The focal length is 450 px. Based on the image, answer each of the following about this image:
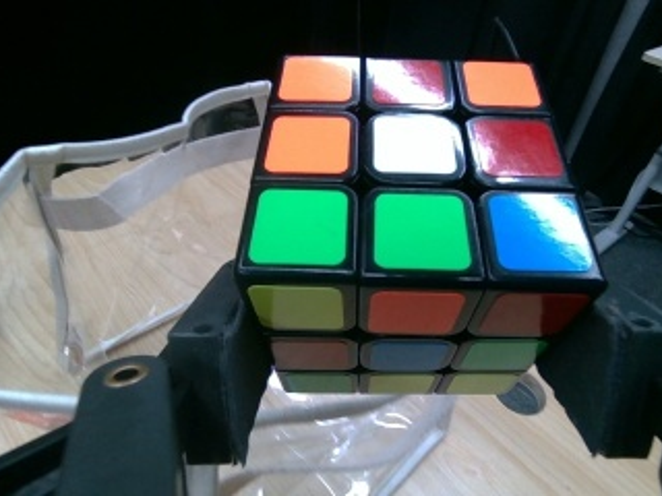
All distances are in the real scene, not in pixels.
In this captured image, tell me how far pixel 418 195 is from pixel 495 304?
2.2 centimetres

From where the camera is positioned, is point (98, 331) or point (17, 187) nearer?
point (17, 187)

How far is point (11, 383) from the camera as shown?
361 millimetres

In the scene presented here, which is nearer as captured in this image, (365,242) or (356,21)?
(365,242)

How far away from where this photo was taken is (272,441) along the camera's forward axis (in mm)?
341

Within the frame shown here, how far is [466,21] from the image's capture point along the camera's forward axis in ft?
4.384

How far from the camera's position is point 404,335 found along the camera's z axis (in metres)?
0.083

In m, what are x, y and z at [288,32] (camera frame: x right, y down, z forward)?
(-0.135, -0.704, 1.474)

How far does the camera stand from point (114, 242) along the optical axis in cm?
49.0

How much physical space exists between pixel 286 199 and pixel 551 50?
6.744 feet

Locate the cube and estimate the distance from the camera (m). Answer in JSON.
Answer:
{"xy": [416, 207], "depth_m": 0.075}

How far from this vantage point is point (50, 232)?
10.83 inches

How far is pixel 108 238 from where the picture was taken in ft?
1.615

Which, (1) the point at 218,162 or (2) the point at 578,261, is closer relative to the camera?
(2) the point at 578,261

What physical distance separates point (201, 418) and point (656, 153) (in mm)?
1901

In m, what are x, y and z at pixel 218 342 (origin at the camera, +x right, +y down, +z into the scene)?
(-0.016, 0.014, 0.067)

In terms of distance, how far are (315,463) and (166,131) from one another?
0.830 feet

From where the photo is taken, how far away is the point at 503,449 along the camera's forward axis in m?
0.353
